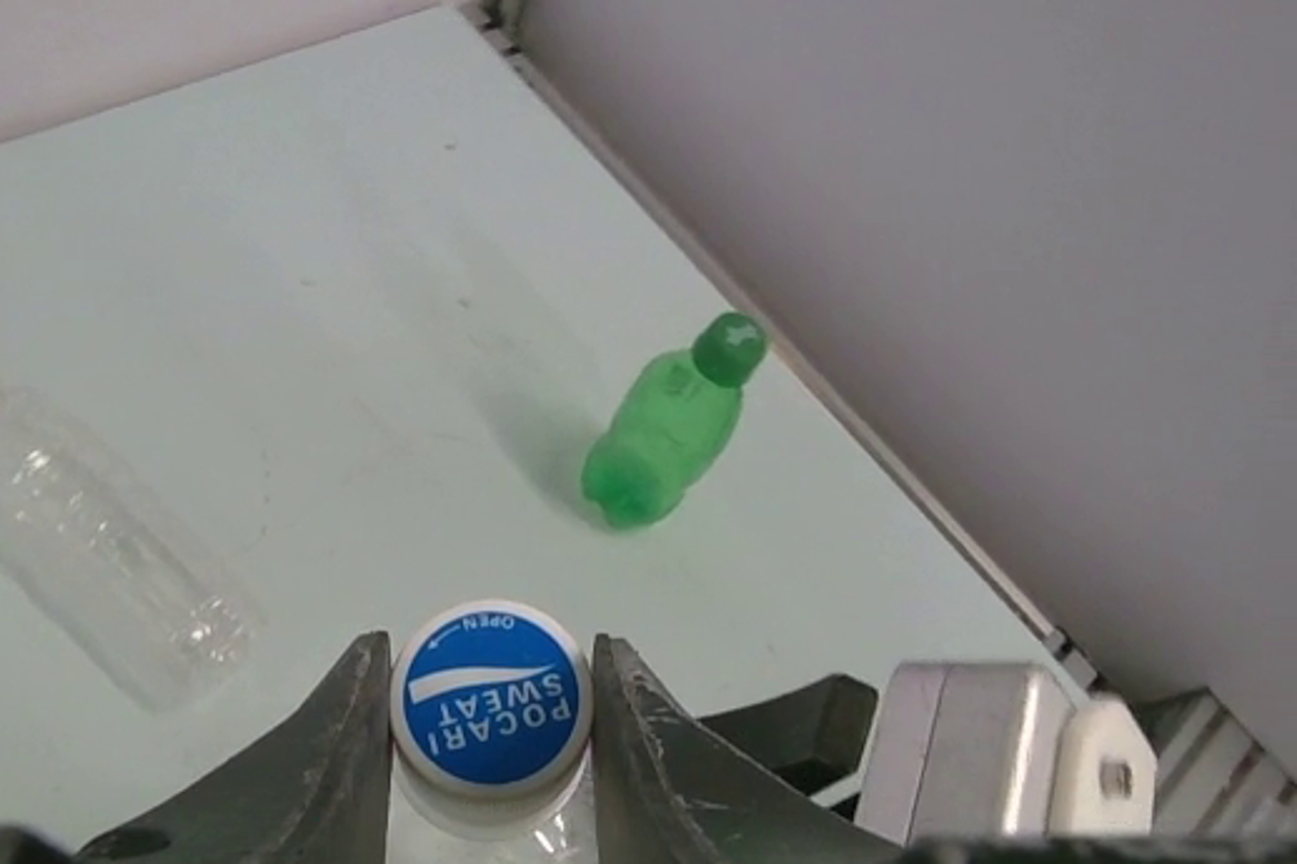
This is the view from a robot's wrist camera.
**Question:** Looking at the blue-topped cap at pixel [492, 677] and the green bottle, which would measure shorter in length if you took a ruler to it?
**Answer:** The blue-topped cap

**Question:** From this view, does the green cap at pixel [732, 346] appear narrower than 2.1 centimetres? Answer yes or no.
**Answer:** No

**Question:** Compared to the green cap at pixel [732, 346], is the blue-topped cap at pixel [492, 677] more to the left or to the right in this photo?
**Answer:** Left

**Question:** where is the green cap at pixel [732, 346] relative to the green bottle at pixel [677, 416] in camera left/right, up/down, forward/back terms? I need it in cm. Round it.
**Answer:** Right by 2 centimetres, up by 3 centimetres and back by 4 centimetres

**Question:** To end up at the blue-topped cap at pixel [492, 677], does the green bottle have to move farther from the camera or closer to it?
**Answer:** Closer

